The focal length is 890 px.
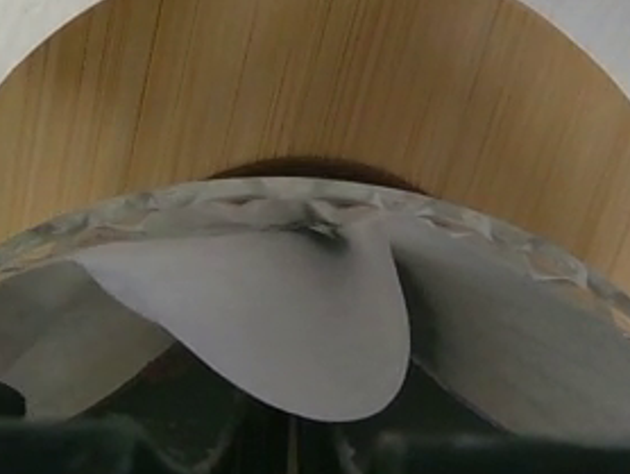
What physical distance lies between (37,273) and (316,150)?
0.051 m

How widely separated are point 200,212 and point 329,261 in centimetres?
1.3

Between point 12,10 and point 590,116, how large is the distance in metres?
0.201

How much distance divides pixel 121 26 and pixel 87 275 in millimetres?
45

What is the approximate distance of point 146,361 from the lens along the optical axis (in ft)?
0.303

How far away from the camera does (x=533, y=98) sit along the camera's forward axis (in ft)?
0.404

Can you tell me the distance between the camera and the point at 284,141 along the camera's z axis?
0.415 feet

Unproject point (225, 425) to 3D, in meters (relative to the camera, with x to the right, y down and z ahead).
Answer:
(-0.007, 0.015, 0.075)

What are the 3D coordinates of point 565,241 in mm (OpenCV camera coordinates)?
(36, 0, 129)

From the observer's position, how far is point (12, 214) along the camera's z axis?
0.130 meters

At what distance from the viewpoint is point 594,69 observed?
0.122 m

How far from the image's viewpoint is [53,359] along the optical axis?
0.291 ft

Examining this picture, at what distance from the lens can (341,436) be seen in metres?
0.072

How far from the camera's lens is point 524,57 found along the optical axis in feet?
0.397

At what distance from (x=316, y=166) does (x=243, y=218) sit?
0.047 metres

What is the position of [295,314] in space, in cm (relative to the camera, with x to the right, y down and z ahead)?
(-0.2, 0.7, 7.9)

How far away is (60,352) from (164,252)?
0.052ft

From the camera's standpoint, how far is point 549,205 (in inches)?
5.02
